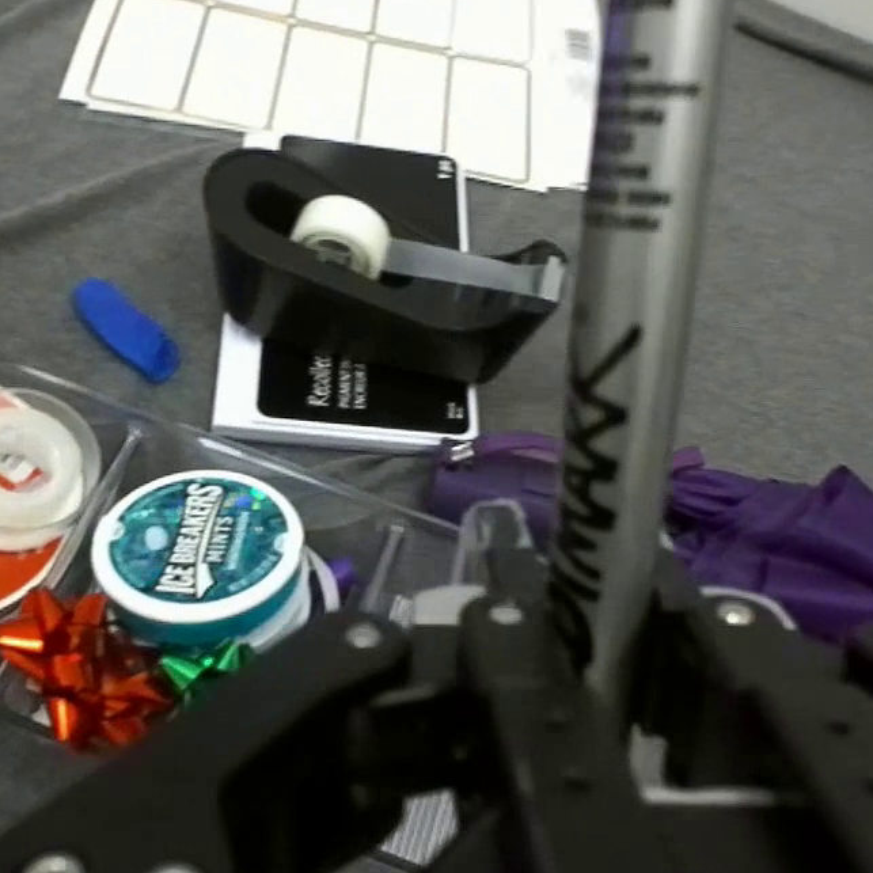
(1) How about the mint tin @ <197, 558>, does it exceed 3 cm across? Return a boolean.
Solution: true
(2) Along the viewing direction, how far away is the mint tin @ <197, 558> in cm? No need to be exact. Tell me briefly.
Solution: The depth is 36 cm.
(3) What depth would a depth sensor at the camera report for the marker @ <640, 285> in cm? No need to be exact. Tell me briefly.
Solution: Its depth is about 12 cm.
